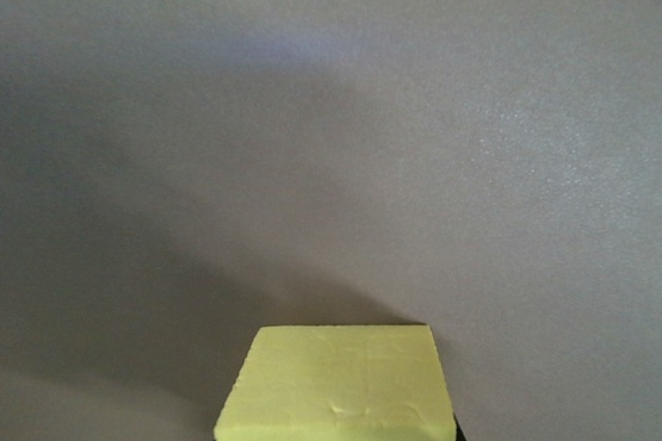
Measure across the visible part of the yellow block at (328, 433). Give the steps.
Real size ≈ 6.1 cm
Edges: (215, 433), (455, 433)
Size in the image = 455 − 215 = 240 px
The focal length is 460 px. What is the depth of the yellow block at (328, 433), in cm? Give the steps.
Distance from the camera = focal length × real size ÷ size in the image = 460 × 6.1 ÷ 240 = 11.7 cm
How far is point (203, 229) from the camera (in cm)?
15.7
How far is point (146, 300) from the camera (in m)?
0.163
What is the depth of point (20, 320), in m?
0.164
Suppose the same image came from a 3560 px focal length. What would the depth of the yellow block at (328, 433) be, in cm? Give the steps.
Distance from the camera = focal length × real size ÷ size in the image = 3560 × 6.1 ÷ 240 = 90.5 cm
